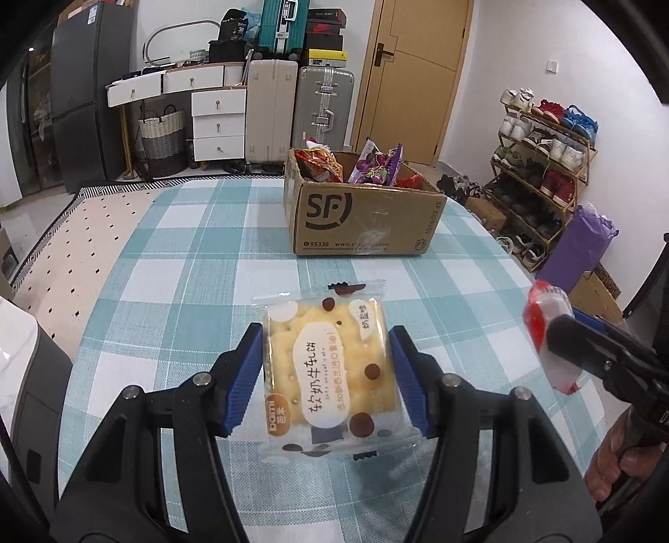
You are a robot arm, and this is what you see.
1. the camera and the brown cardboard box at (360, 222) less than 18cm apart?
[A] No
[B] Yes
A
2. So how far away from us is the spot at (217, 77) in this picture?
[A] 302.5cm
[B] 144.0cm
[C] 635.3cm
B
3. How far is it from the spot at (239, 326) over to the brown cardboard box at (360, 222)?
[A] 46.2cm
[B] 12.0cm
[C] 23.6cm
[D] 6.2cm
C
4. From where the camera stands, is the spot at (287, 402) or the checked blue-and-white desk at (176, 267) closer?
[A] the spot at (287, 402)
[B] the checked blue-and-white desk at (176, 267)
A
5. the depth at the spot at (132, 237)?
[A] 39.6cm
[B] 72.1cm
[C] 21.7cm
A
